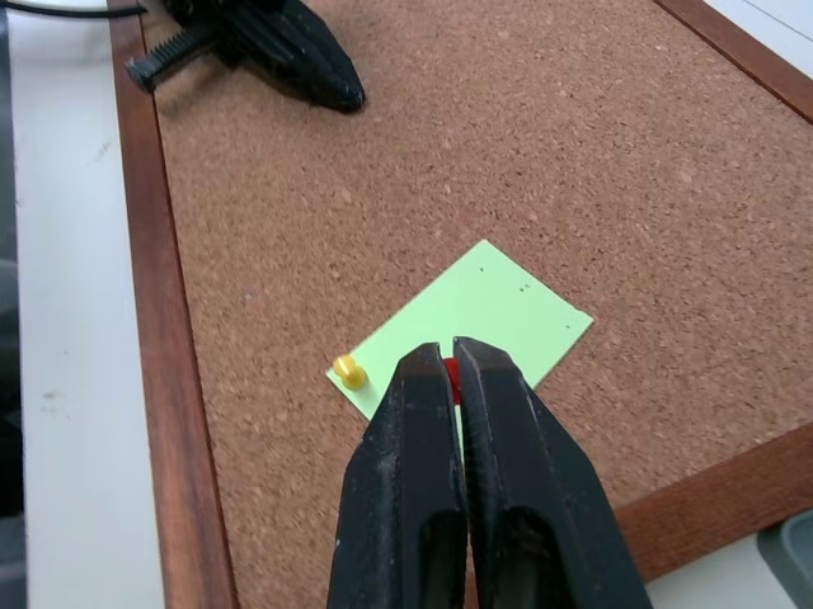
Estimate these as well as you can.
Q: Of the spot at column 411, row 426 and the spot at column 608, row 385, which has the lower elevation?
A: The one that's lower is the spot at column 608, row 385.
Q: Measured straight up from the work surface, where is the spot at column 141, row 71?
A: The spot at column 141, row 71 is 23 mm above the work surface.
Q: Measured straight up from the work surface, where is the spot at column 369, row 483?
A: Relative to the work surface, the height of the spot at column 369, row 483 is 83 mm.
